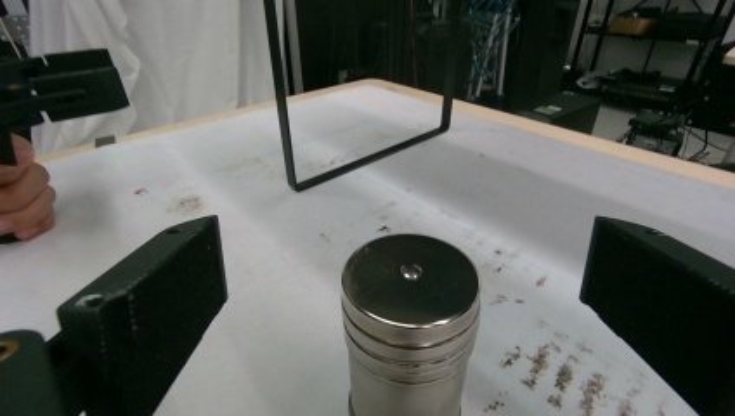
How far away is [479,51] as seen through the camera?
83.59 inches

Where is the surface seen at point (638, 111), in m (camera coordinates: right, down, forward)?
(1.761, -0.616, 2.423)

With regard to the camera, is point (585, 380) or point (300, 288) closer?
point (585, 380)

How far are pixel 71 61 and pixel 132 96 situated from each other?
1.391 m

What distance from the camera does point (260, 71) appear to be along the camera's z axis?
1672 millimetres

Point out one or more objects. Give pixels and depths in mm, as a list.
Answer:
- cylinder (409, 330): 93 mm

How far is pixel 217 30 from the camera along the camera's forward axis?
1.545 meters

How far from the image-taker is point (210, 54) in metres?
1.565

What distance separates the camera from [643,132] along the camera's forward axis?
4.278 ft

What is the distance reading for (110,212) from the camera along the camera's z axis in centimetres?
28.6

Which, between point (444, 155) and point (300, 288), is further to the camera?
point (444, 155)

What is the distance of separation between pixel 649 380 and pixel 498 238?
110 millimetres

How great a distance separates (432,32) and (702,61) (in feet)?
5.483

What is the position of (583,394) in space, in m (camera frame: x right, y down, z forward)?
(0.092, 0.080, 0.159)

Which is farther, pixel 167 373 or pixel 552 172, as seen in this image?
pixel 552 172

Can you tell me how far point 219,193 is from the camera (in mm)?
308

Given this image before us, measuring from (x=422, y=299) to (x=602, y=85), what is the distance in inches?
120.23

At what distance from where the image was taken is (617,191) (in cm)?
30.1
